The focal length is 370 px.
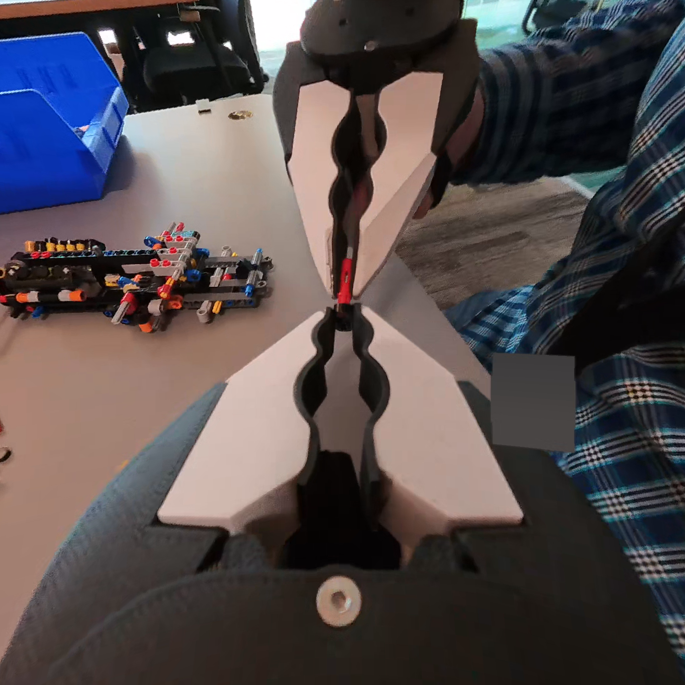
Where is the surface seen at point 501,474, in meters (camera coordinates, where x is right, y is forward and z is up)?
(0.030, 0.070, -0.025)

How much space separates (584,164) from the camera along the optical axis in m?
0.29

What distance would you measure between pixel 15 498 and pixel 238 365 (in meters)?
0.14

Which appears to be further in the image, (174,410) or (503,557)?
(174,410)

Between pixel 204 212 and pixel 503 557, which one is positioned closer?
pixel 503 557

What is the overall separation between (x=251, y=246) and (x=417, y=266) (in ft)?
4.00

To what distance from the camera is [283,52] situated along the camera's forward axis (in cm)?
352.4

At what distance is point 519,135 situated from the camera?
255 mm

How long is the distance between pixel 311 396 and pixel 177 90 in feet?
7.22

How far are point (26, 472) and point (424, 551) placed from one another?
0.796 feet

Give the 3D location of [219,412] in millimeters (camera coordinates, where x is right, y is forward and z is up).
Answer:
(-29, 85, -16)

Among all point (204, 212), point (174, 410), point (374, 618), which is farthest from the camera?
point (204, 212)

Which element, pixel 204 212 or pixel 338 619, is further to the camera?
pixel 204 212

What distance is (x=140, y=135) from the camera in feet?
1.64

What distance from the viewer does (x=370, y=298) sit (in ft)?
0.93

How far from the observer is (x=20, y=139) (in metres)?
0.33

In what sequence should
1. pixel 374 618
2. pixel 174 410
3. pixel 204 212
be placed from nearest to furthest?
pixel 374 618 → pixel 174 410 → pixel 204 212

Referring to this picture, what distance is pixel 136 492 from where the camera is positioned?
0.220 feet

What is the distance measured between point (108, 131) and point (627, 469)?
1.708 feet

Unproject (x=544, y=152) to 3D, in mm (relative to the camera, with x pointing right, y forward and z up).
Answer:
(147, 270, 138)

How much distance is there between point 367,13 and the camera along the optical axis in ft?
0.55

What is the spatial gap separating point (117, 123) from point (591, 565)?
568mm

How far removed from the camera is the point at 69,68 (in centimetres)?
44.9
